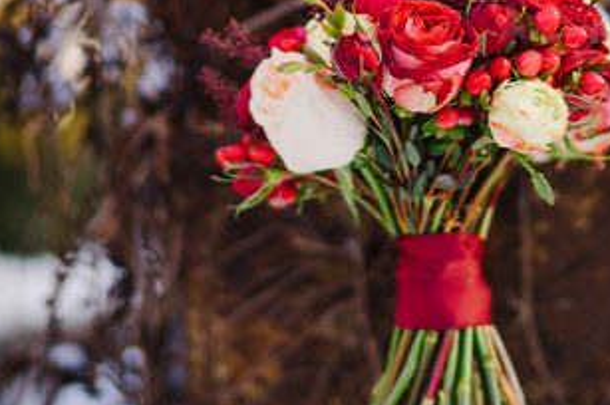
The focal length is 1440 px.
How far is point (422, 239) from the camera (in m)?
0.891
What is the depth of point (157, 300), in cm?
114.6
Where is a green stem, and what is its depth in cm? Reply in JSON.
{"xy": [493, 402], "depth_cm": 87.6}
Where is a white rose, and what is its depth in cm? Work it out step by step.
Position in the image: (305, 118)
Edges: (257, 68), (348, 161)
Apparent size = sqrt((348 - 257)^2 + (161 - 68)^2) = 130 px
Actual size: about 7.6 cm
Depth = focal length * actual size / apparent size = 1440 * 7.6 / 130 = 84.2 cm
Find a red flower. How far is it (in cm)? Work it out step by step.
Position in the image: (426, 54)
Edges: (420, 110), (430, 0)
Apparent size = sqrt((430 - 420)^2 + (110 - 0)^2) = 110 px
Actual size: about 6.1 cm
Depth = focal length * actual size / apparent size = 1440 * 6.1 / 110 = 79.9 cm
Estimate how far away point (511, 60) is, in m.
0.831
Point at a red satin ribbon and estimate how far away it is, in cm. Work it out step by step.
Position in the image: (442, 282)
Edges: (434, 233), (450, 328)
Apparent size = sqrt((450 - 434)^2 + (328 - 233)^2) = 96 px
Actual size: about 6.0 cm
Depth = focal length * actual size / apparent size = 1440 * 6.0 / 96 = 90.0 cm
